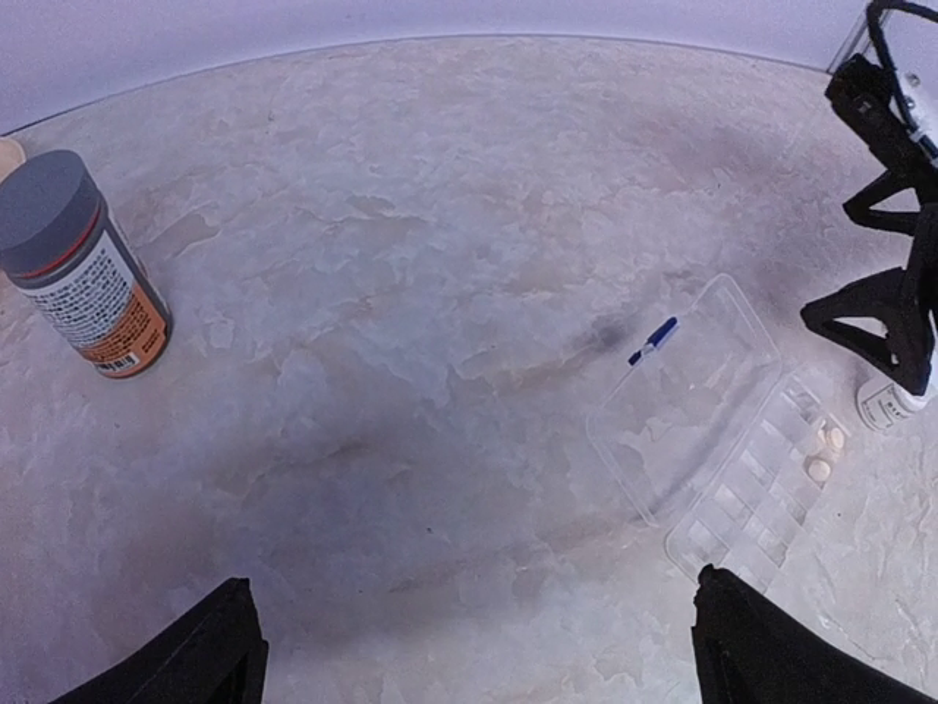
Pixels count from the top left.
Question: How far forward of the tool tip is the white label at (x=85, y=301), along the tool axis?
Answer: Roughly 9.8 cm.

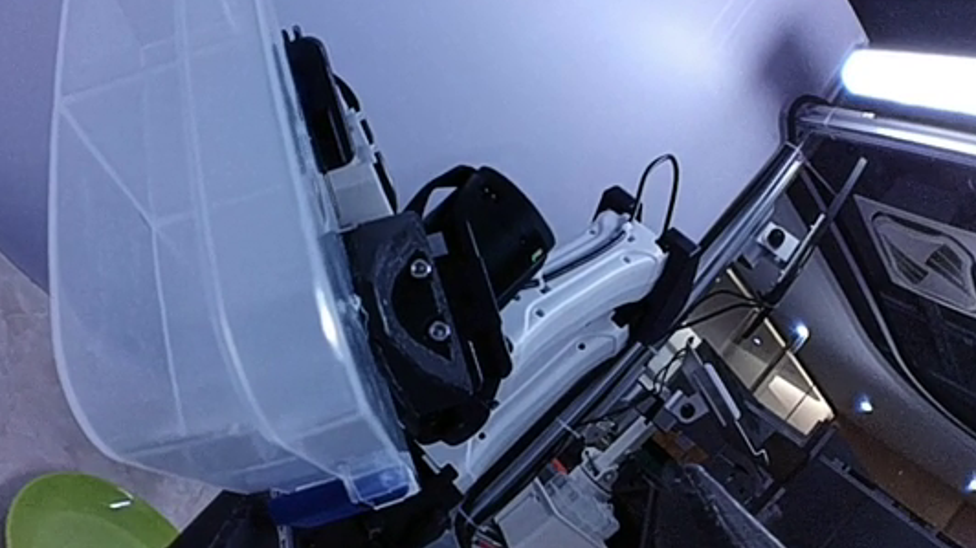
Question: How far forward of the tool tip is the green plate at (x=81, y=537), along the tool axis?
Answer: Roughly 11.7 cm.

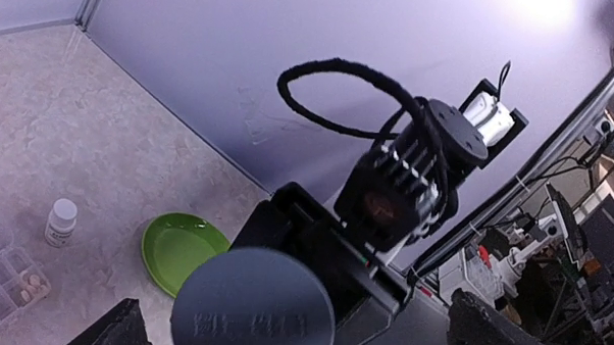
Question: How far forward of the tool tip is the white bottle, along the tool axis?
Answer: Roughly 19.9 cm.

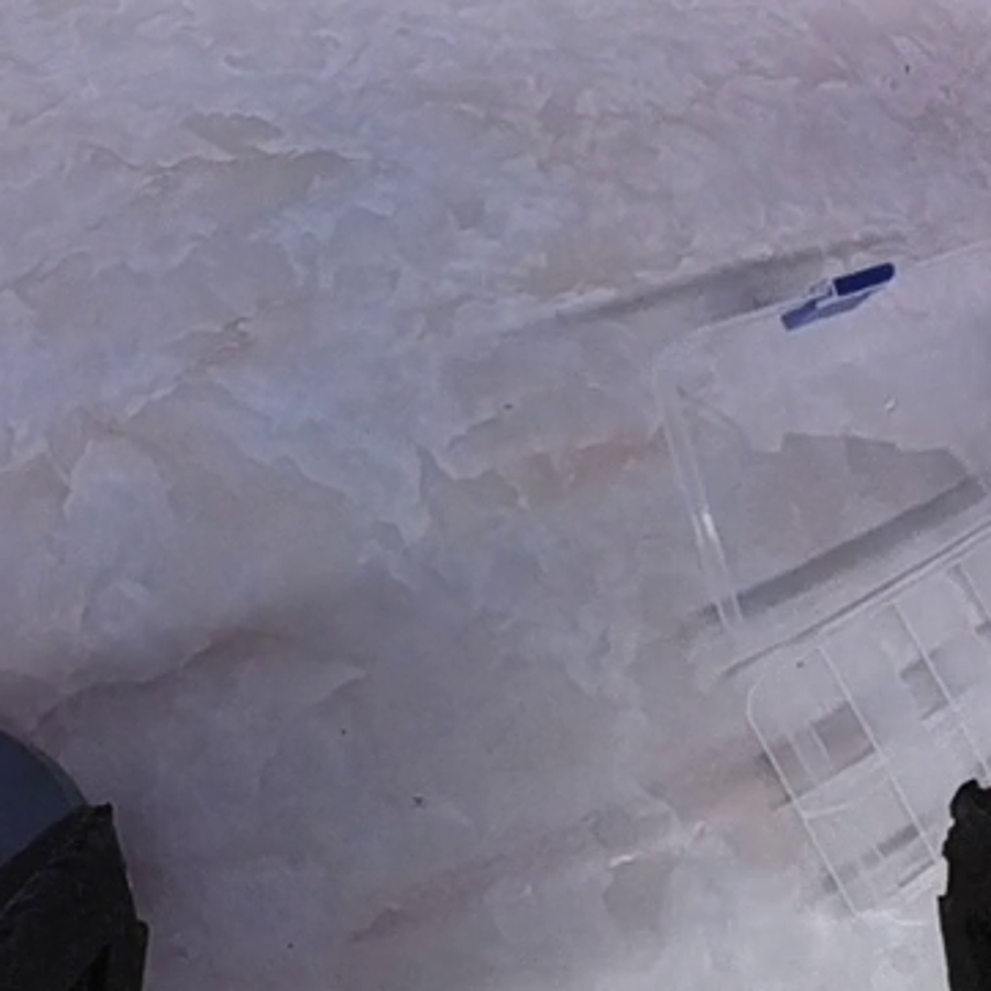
Question: How far forward of the tool tip is the container at (x=951, y=609), along the tool axis?
Answer: Roughly 11.3 cm.

